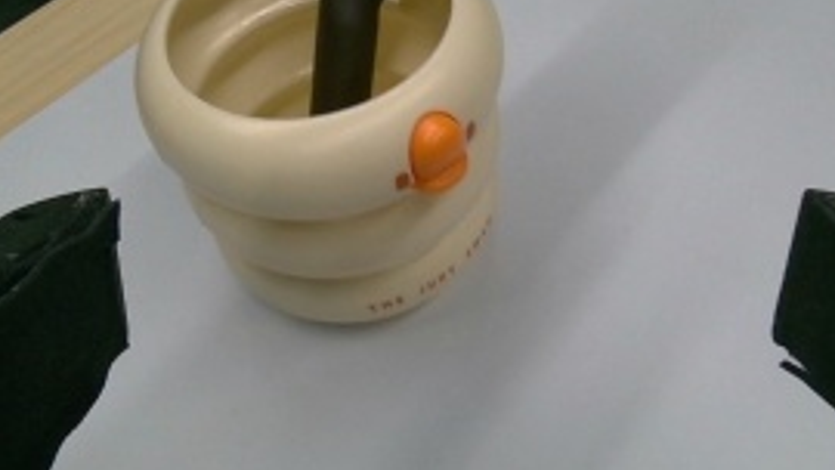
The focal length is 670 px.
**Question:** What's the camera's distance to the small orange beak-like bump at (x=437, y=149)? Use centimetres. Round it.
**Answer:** Estimated at 16 cm.

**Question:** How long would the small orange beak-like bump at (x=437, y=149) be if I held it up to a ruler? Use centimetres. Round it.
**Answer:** Roughly 2 cm.

